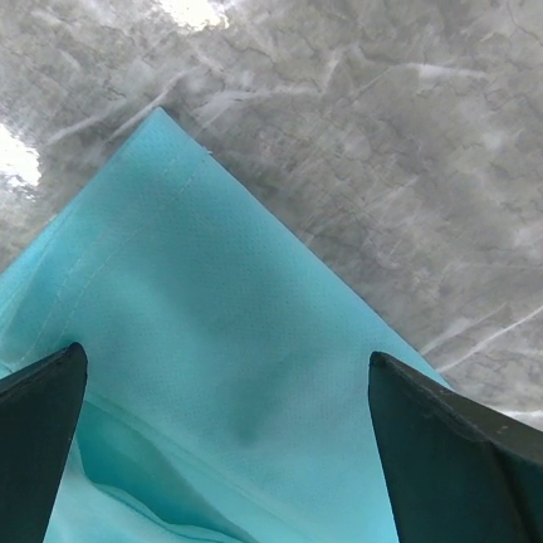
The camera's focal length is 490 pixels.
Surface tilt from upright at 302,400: 87 deg
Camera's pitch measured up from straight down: 23 deg
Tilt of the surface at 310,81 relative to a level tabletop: 0 deg
